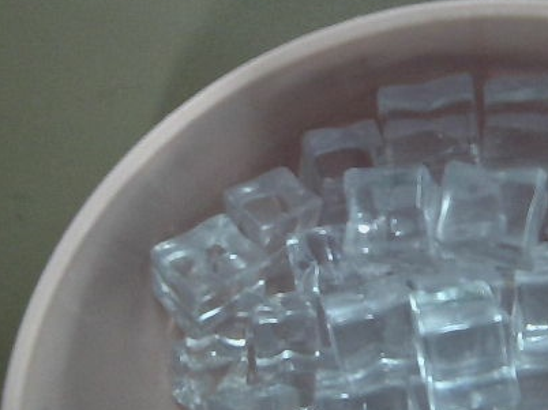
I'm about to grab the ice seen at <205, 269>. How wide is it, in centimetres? 2.9cm
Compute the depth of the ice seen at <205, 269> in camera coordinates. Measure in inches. 6.8in
